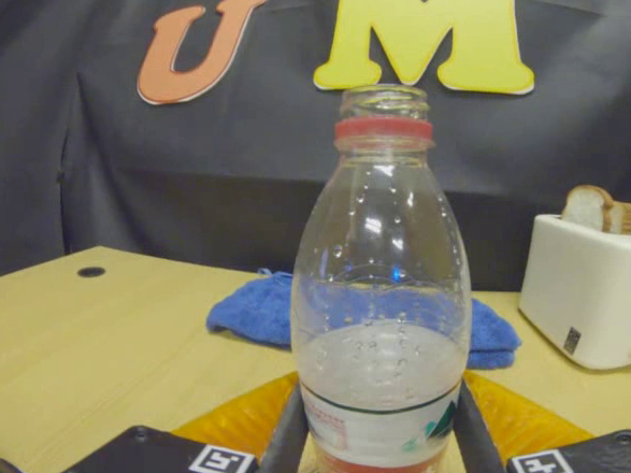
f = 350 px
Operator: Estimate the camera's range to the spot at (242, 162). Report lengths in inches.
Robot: 22.9
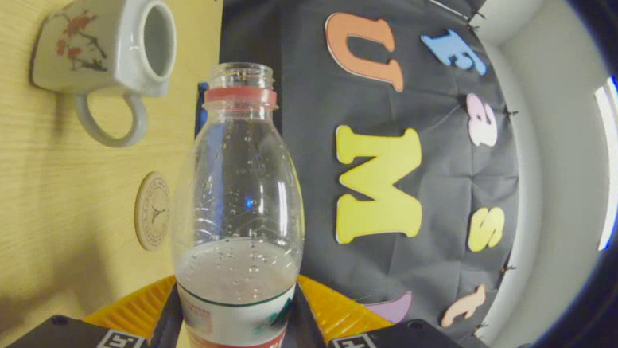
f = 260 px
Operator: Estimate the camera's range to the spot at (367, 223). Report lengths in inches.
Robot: 28.0
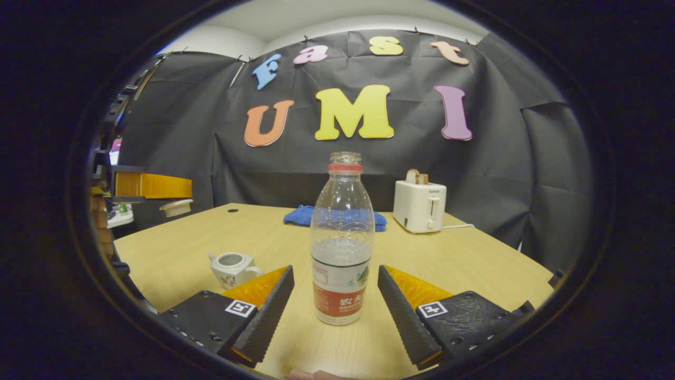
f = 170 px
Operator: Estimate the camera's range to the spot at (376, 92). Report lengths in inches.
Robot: 24.6
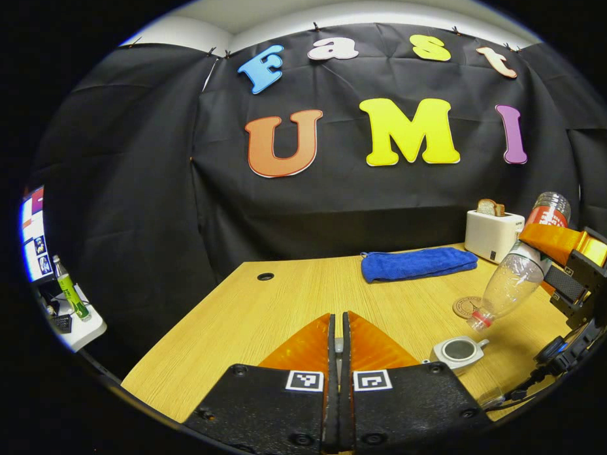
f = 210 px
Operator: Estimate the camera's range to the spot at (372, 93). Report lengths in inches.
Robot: 22.7
